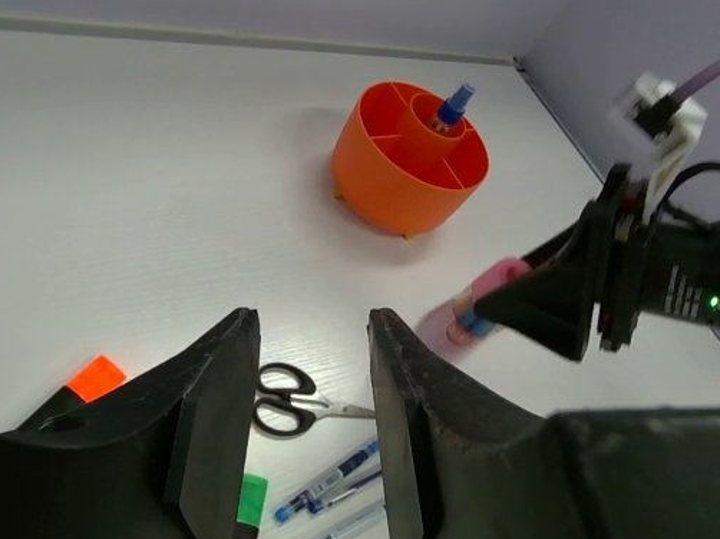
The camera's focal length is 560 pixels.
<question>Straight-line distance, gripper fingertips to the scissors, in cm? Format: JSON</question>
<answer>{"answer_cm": 31.0}</answer>
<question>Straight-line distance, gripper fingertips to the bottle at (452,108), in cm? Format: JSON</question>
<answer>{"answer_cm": 42.9}</answer>
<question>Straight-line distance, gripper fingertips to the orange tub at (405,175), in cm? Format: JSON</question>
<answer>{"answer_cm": 38.5}</answer>
